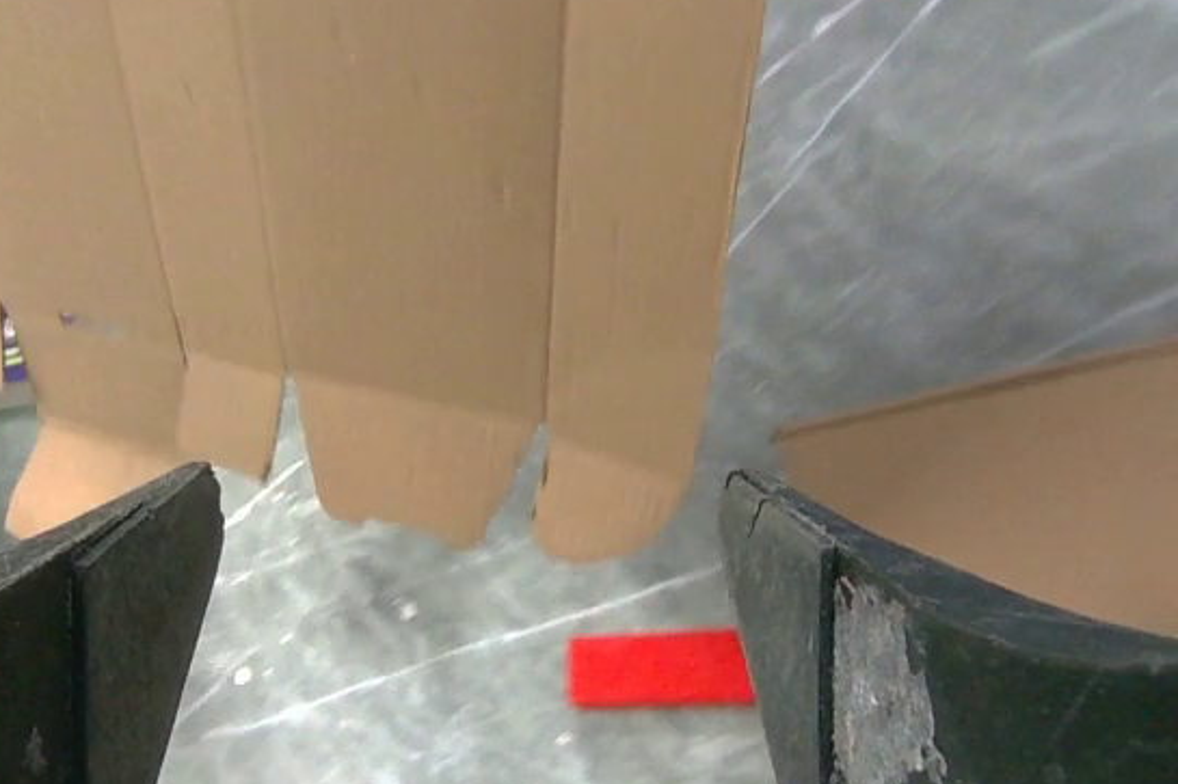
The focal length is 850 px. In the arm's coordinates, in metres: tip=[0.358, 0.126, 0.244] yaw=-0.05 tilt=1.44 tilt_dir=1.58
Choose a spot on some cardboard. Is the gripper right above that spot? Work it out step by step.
Cardboard: at (383, 134)
Where the gripper would land: (713, 703)
Error right in the picture ~ -0.037 m
Error up in the picture ~ 0.112 m
Picture right, in the arm's axes = (cos(yaw), sin(yaw)) = (cos(-0.05), sin(-0.05)) = (0.999, -0.050)
Picture up, in the arm's axes = (-sin(yaw), cos(yaw)) = (0.050, 0.999)
Move = error right * picture right + error up * picture up = -0.037 * (0.999, -0.050) + 0.112 * (0.050, 0.999) = (-0.031, 0.114) m
New position = tip + move = (0.358, 0.126) + (-0.031, 0.114) = (0.327, 0.240) m
Distance to move = sqrt((-0.031)**2 + 0.114**2) = 0.118 m
Lined up (within 0.02 m)? 0.118 >= 0.02, so no
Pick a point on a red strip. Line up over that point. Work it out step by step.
Red strip: at (675, 668)
Where the gripper would land: (713, 703)
Error right in the picture ~ -0.013 m
Error up in the picture ~ 0.014 m
Picture right, in the arm's axes = (cos(yaw), sin(yaw)) = (cos(-0.05), sin(-0.05)) = (0.999, -0.050)
Picture up, in the arm's axes = (-sin(yaw), cos(yaw)) = (0.050, 0.999)
Move = error right * picture right + error up * picture up = -0.013 * (0.999, -0.050) + 0.014 * (0.050, 0.999) = (-0.012, 0.015) m
New position = tip + move = (0.358, 0.126) + (-0.012, 0.015) = (0.346, 0.141) m
Distance to move = sqrt((-0.012)**2 + 0.015**2) = 0.019 m
Lined up to begin with (within 0.02 m)? 0.019 < 0.02, so yes
